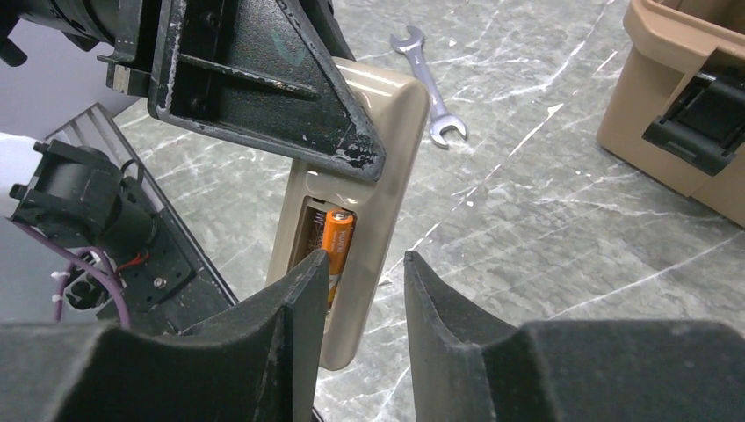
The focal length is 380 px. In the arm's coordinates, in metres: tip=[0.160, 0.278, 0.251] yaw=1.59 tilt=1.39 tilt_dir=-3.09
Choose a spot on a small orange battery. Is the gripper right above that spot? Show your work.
Small orange battery: pixel (340, 219)
Spot straight below the gripper: (368, 262)
Error right in the image ~ -0.007 m
Error up in the image ~ 0.012 m
Image right, in the arm's axes = (cos(yaw), sin(yaw)) = (cos(1.59), sin(1.59)) = (-0.019, 1.000)
Image up, in the arm's axes = (-sin(yaw), cos(yaw)) = (-1.000, -0.019)
Move = error right * image right + error up * image up = -0.007 * (-0.019, 1.000) + 0.012 * (-1.000, -0.019) = (-0.012, -0.007) m
Goal = tip + move = (0.160, 0.278) + (-0.012, -0.007) = (0.148, 0.271) m
Length of the move = sqrt((-0.012)**2 + (-0.007)**2) = 0.014 m
Lined up (within 0.02 m)? 0.014 < 0.02, so yes
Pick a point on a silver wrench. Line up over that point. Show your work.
Silver wrench: pixel (445, 122)
Spot straight below the gripper: (368, 262)
Error right in the image ~ 0.042 m
Error up in the image ~ 0.267 m
Image right, in the arm's axes = (cos(yaw), sin(yaw)) = (cos(1.59), sin(1.59)) = (-0.019, 1.000)
Image up, in the arm's axes = (-sin(yaw), cos(yaw)) = (-1.000, -0.019)
Move = error right * image right + error up * image up = 0.042 * (-0.019, 1.000) + 0.267 * (-1.000, -0.019) = (-0.268, 0.037) m
Goal = tip + move = (0.160, 0.278) + (-0.268, 0.037) = (-0.108, 0.315) m
Length of the move = sqrt((-0.268)**2 + 0.037**2) = 0.271 m
Lined up to begin with (within 0.02 m)? 0.271 >= 0.02, so no
